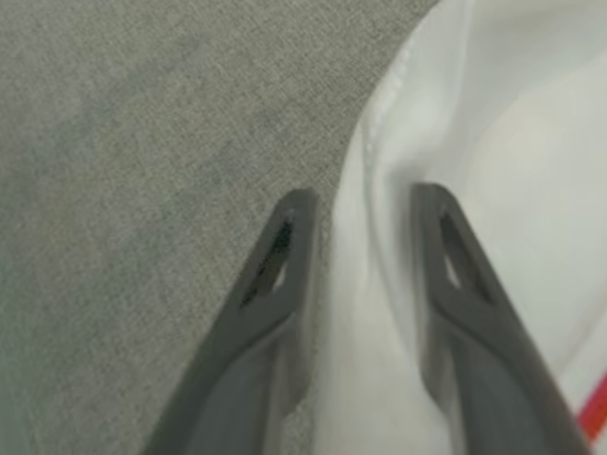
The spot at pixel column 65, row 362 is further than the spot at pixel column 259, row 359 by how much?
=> Estimated 4.4 inches.
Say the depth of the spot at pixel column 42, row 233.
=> Estimated at 8.4 inches.
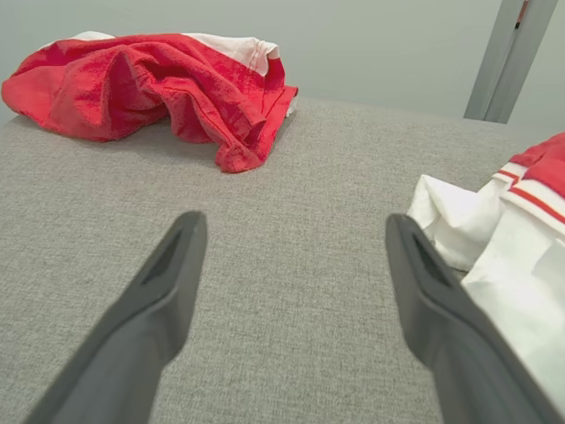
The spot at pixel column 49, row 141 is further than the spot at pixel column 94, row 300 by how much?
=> Estimated 4.9 inches.
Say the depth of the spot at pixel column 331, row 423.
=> Estimated at 7.3 inches.
